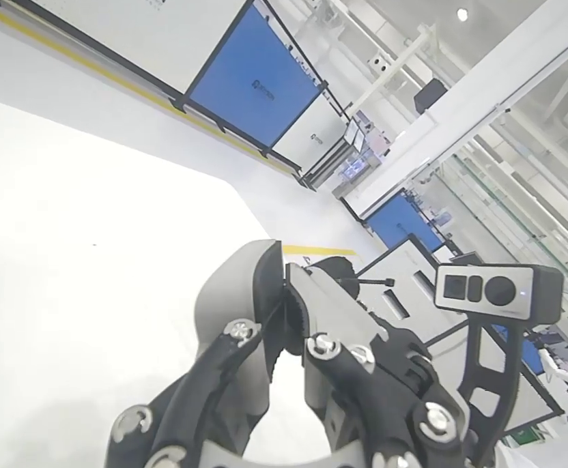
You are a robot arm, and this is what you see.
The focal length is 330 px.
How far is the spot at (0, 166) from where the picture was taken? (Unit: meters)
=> 0.317 meters.
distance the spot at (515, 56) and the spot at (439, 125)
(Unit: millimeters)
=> 759 millimeters.
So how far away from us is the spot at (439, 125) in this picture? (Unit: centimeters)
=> 327.0 centimeters.
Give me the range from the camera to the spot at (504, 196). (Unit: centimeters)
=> 458.3 centimeters.
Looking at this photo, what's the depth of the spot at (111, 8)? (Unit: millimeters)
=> 1754 millimeters.
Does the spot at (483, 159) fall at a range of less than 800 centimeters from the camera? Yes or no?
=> Yes.
